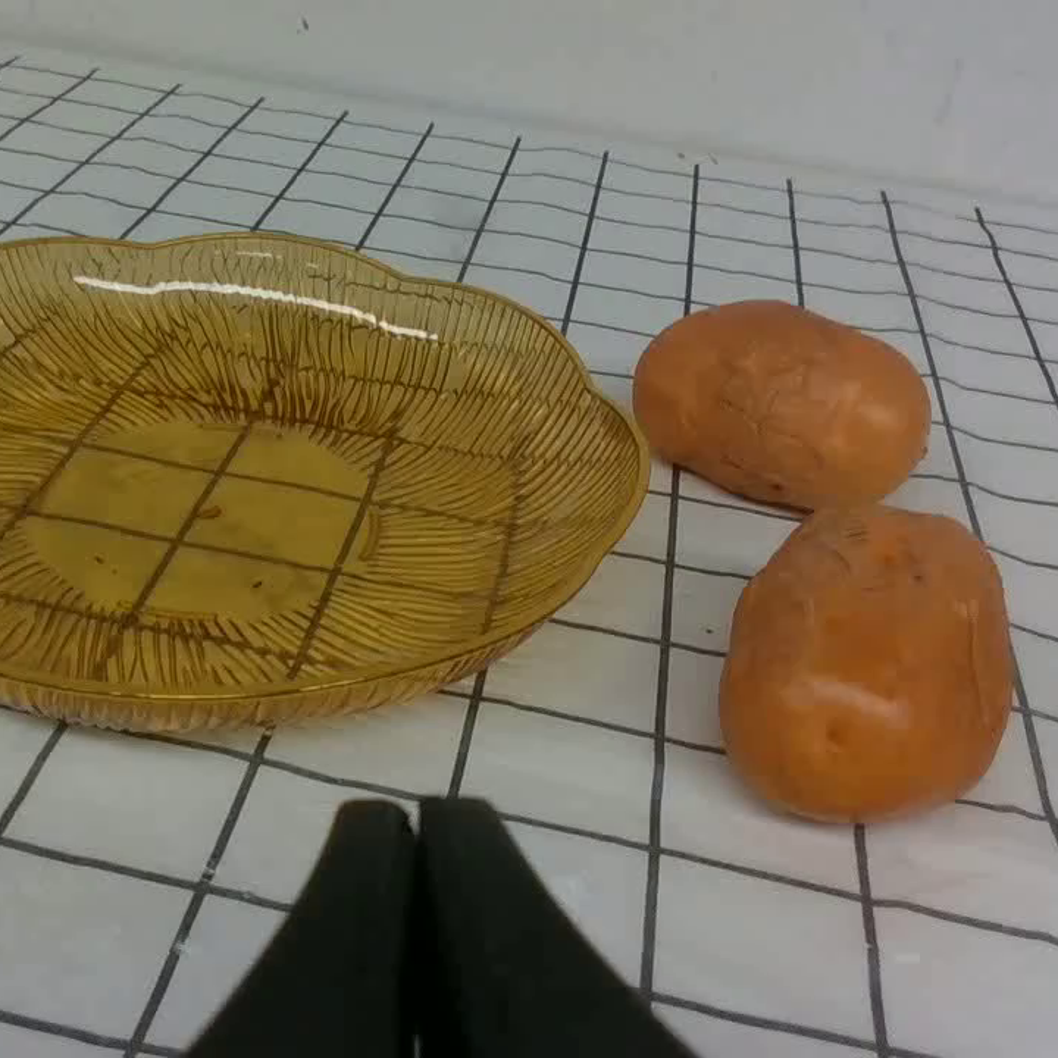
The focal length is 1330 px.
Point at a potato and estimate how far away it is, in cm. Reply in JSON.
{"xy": [869, 637], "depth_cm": 29.3}
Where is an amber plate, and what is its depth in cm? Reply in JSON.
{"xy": [203, 482], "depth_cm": 41.6}
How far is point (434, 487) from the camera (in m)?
0.424
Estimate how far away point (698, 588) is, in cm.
39.4
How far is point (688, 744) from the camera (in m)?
0.339
